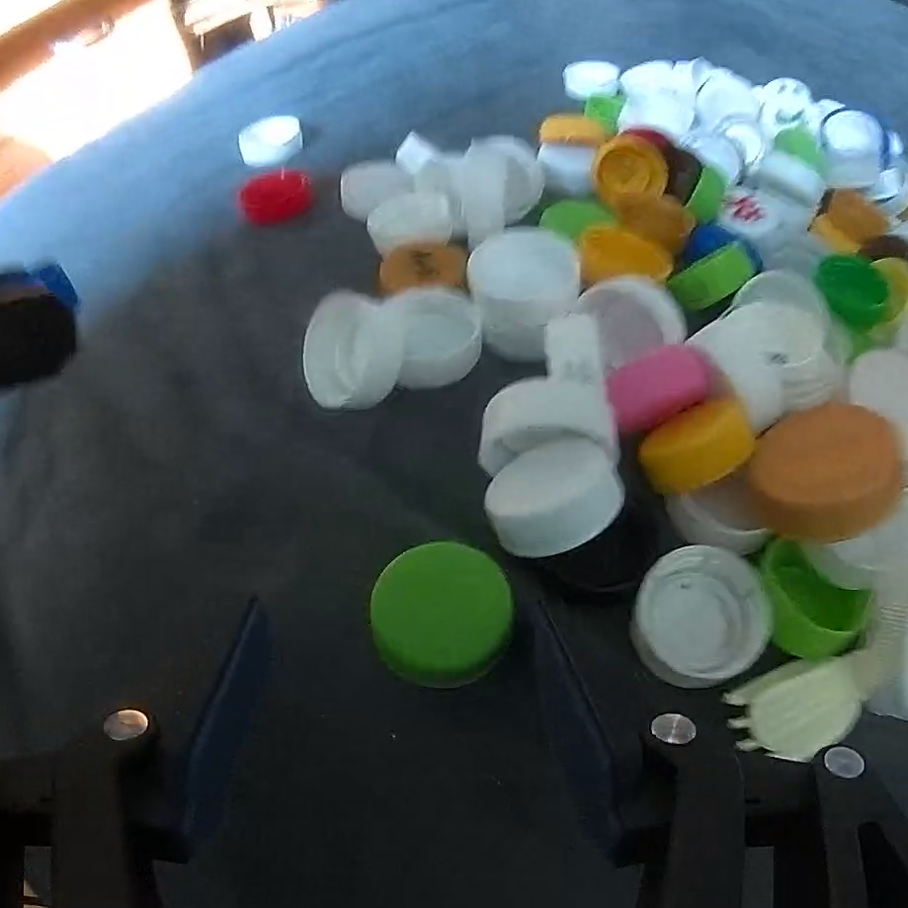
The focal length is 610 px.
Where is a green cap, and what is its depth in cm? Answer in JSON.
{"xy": [441, 612], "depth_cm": 11.8}
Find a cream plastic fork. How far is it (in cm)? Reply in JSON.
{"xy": [794, 708], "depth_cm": 9.9}
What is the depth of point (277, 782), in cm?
12.5
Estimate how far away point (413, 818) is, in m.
0.116
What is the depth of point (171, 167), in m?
0.313
